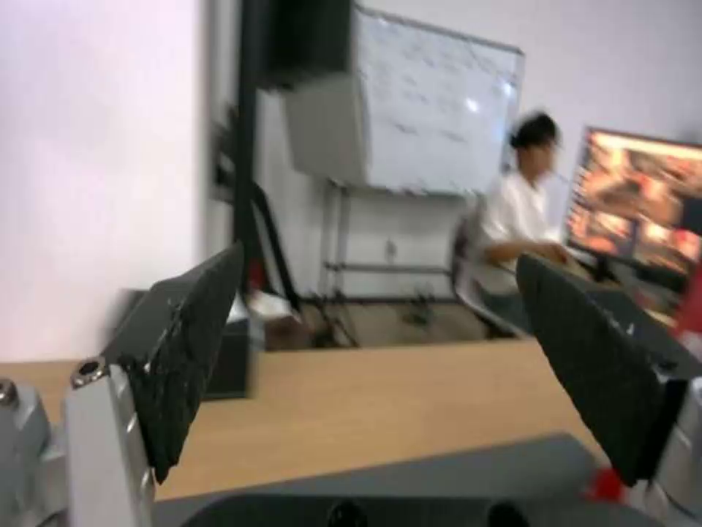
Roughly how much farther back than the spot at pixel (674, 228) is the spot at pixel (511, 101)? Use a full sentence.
The depth of the spot at pixel (511, 101) exceeds that of the spot at pixel (674, 228) by 1.88 meters.

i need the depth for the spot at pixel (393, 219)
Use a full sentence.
Looking through the camera, the spot at pixel (393, 219) is about 3.21 meters away.

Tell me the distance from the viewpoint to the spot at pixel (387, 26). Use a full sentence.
Along the camera's viewing axis, the spot at pixel (387, 26) is 2.66 meters out.

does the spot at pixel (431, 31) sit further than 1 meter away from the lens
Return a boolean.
True

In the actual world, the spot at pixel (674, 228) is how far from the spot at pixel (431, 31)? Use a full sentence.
The straight-line distance between the spot at pixel (674, 228) and the spot at pixel (431, 31) is 2.03 meters.

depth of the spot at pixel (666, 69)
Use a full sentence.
The spot at pixel (666, 69) lies at roughly 3.56 meters from the camera.

